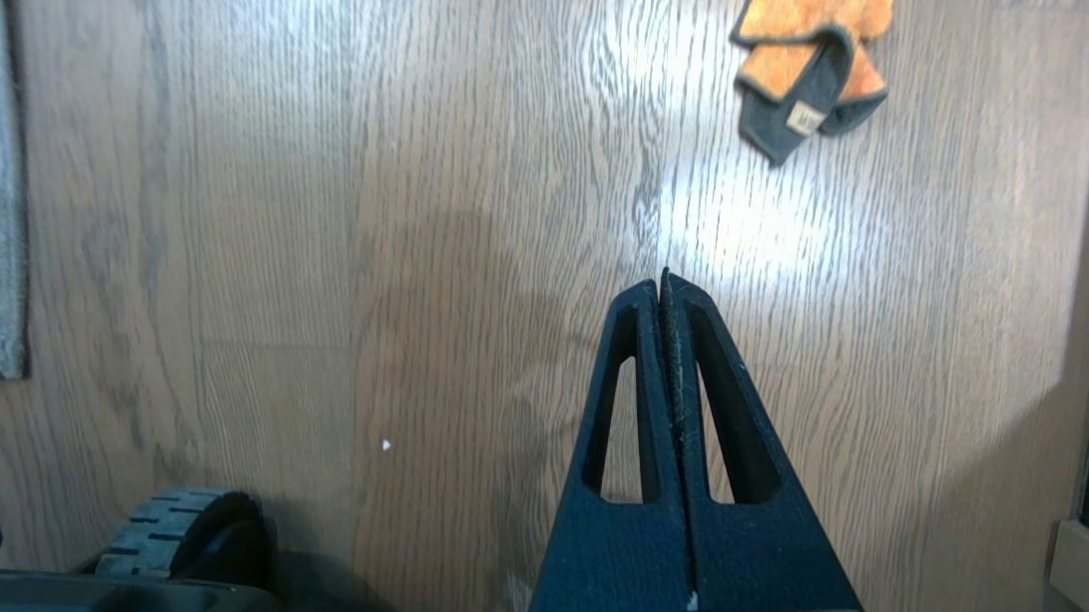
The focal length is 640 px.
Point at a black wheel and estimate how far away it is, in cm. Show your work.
Position in the image: (195, 534)
Endpoints: (119, 530), (272, 540)
Size in pixels = √((272 − 119)² + (540 − 530)²) = 153 px
True size ≈ 11.6 cm
Depth = focal length × true size / size in pixels = 640 × 11.6 / 153 = 48.5 cm
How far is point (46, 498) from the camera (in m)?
0.560
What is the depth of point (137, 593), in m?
0.371
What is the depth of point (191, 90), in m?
0.515
